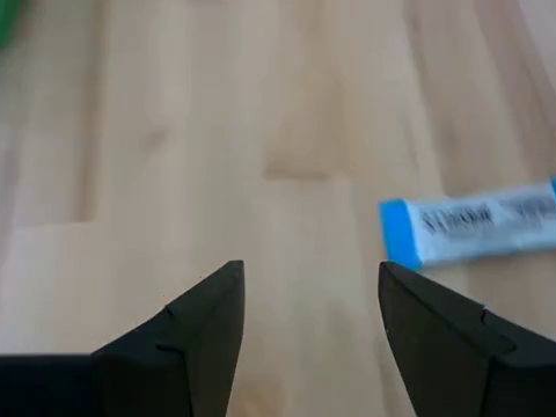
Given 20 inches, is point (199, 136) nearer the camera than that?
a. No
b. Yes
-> b.
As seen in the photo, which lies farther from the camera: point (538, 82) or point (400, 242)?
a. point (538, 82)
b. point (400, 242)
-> a.
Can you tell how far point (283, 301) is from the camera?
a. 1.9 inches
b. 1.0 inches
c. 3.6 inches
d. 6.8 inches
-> d.
